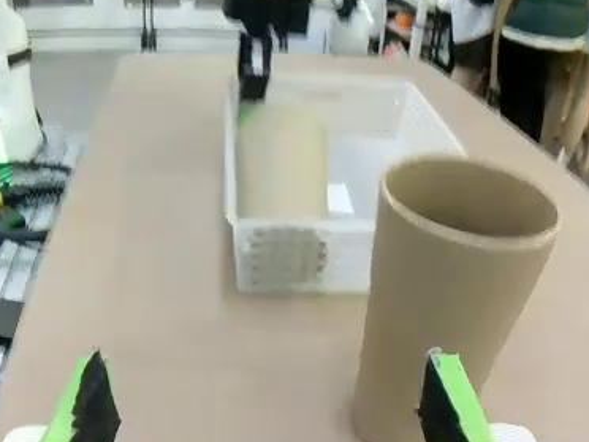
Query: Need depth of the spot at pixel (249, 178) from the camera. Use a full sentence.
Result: From the viewpoint of this photo, the spot at pixel (249, 178) is 44.5 cm away.
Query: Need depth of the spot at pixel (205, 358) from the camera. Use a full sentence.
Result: From the viewpoint of this photo, the spot at pixel (205, 358) is 36.6 cm away.
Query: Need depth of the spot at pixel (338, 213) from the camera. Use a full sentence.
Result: From the viewpoint of this photo, the spot at pixel (338, 213) is 54.1 cm away.
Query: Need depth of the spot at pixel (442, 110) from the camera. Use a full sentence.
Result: From the viewpoint of this photo, the spot at pixel (442, 110) is 83.7 cm away.
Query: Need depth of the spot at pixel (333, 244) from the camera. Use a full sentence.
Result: From the viewpoint of this photo, the spot at pixel (333, 244) is 39.8 cm away.
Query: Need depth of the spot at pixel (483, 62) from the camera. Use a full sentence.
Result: From the viewpoint of this photo, the spot at pixel (483, 62) is 226.4 cm away.
